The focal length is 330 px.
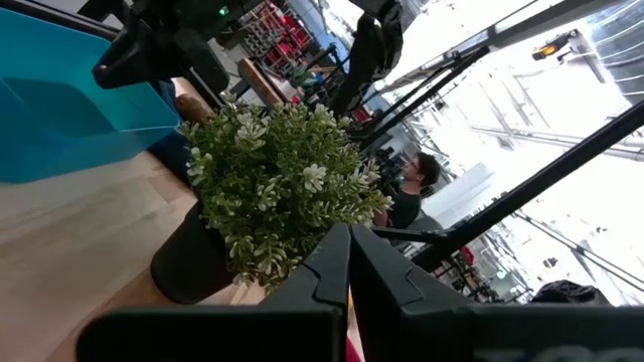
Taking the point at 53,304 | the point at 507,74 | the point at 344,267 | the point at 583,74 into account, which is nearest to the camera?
the point at 344,267

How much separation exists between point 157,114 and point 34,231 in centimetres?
19.3

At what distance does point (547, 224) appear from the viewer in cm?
387.3

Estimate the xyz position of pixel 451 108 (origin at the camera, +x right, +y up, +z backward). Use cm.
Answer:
(161.1, 96.3, -411.7)

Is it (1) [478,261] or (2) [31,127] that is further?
(1) [478,261]

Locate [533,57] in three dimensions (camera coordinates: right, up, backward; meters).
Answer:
(2.099, 1.265, -3.229)

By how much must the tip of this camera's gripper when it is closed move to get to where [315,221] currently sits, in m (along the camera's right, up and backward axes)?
(-0.016, -0.008, -0.126)

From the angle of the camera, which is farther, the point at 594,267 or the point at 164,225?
the point at 594,267

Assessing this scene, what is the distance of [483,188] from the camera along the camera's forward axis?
3.924m

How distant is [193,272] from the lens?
278 millimetres

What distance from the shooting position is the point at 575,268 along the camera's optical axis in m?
3.652

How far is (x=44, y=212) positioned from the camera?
0.250 metres

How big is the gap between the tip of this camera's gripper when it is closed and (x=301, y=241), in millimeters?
132

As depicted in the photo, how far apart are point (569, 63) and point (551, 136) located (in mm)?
819

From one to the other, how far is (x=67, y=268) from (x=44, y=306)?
0.109 feet

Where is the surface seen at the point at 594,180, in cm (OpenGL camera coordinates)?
(265.9, 3.5, -317.4)

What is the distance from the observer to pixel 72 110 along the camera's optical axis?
35.4cm

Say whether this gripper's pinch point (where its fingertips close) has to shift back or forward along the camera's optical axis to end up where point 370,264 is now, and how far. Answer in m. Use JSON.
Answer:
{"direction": "back", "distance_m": 0.033}

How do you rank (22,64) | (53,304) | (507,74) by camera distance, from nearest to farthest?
(53,304) → (22,64) → (507,74)

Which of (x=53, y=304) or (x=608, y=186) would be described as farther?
(x=608, y=186)

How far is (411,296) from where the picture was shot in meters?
0.061

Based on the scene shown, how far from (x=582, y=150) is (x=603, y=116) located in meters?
2.942

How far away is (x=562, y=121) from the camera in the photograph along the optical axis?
10.879 feet

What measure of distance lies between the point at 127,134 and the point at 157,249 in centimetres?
11.6

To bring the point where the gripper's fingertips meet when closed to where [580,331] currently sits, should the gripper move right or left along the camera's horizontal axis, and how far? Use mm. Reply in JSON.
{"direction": "right", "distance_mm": 18}

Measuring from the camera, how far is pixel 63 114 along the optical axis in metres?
0.339

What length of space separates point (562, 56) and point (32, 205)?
151.59 inches
